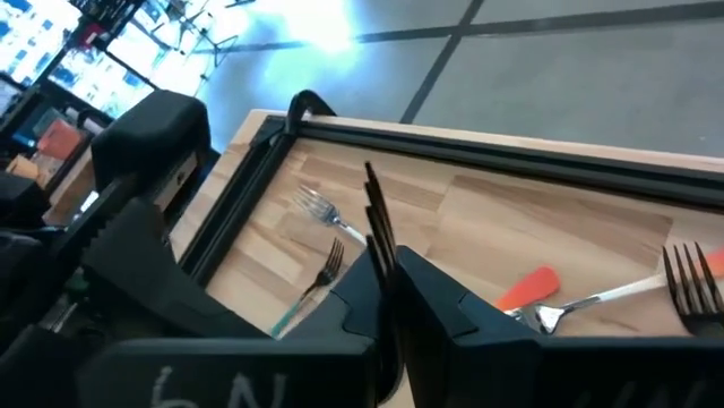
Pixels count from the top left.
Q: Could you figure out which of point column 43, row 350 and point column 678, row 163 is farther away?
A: The farther one is point column 678, row 163.
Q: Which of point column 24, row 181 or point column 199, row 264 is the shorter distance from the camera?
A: That's point column 24, row 181.
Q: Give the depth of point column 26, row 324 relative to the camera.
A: That's 9.9 centimeters.
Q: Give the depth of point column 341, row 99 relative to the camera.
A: The camera is 212.6 centimeters from point column 341, row 99.
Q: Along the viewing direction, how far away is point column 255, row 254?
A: Roughly 48.6 centimeters from the viewpoint.
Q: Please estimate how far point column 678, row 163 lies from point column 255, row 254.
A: They're about 43.9 centimeters apart.
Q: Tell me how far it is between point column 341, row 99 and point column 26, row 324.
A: About 212.4 centimeters.
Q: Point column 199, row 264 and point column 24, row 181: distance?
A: That's roughly 44.1 centimeters.
